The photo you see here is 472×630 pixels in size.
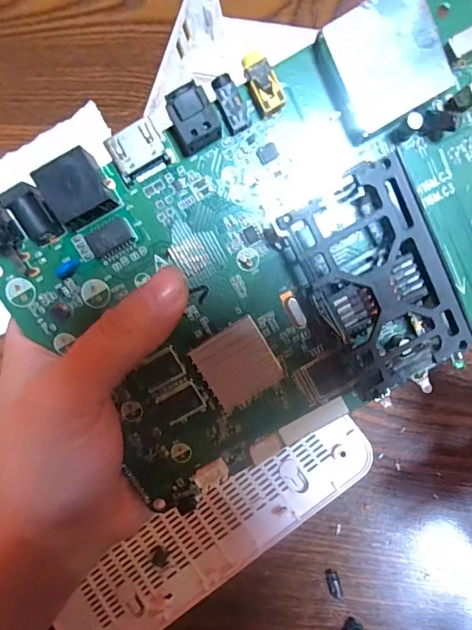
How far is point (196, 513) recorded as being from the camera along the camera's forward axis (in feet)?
0.723

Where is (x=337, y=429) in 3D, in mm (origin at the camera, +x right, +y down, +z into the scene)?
(51, 58, 219)

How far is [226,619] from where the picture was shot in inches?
8.13

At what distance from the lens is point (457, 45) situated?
133 millimetres

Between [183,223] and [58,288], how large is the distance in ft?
0.142

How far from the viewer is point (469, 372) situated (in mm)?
220

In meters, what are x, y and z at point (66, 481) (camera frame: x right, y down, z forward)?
(-0.049, 0.050, 0.132)

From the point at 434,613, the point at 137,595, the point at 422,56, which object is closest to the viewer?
the point at 422,56

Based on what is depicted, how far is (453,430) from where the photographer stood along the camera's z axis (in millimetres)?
214

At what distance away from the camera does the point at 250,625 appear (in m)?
0.204

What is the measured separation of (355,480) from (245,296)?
11.8cm

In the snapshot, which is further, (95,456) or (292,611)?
(292,611)

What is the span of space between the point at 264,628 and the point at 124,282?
176 mm

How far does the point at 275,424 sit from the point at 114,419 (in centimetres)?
5.3

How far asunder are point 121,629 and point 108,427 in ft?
0.459

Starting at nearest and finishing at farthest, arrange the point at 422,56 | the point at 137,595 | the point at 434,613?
1. the point at 422,56
2. the point at 434,613
3. the point at 137,595

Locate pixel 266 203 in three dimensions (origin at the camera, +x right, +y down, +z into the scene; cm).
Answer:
(1.0, -3.2, 14.8)

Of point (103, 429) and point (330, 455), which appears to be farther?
point (330, 455)

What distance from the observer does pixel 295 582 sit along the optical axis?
0.675ft

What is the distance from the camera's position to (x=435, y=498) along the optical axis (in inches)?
8.01

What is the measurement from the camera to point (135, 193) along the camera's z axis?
5.79 inches

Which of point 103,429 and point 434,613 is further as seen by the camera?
point 434,613

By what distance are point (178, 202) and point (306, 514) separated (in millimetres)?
154
